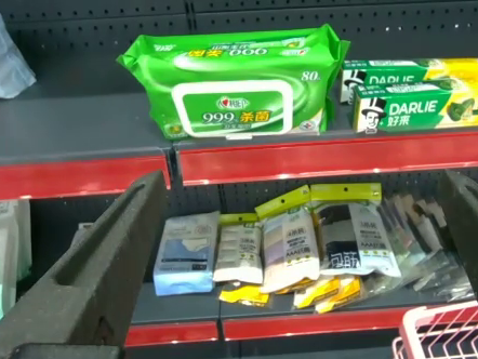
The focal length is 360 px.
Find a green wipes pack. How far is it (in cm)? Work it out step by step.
Pixel: (238, 84)
Opposite edges: (146, 89), (335, 78)
Apparent size = sqrt((335 - 146)^2 + (89 - 78)^2) = 189 px
Real size: about 17.9 cm
Distance = focal length * real size / apparent size = 360 * 17.9 / 189 = 34.1 cm
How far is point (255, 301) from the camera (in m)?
0.71
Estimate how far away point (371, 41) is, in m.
0.60
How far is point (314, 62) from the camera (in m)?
0.32
